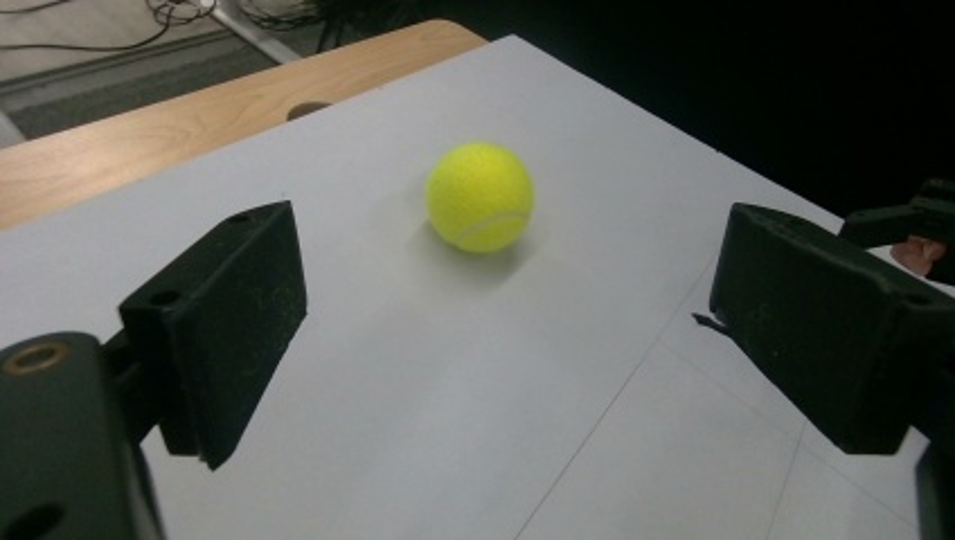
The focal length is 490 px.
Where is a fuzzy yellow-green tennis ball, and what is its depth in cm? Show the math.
Position in the image: (478, 196)
Edge pixels: (479, 142), (479, 250)
Size in the image = 250 - 142 = 108 px
True size ≈ 6.3 cm
Depth = focal length · true size / size in the image = 490 · 6.3 / 108 = 28.6 cm
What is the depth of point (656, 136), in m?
0.461
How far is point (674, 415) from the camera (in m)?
0.268
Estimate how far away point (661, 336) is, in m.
0.303
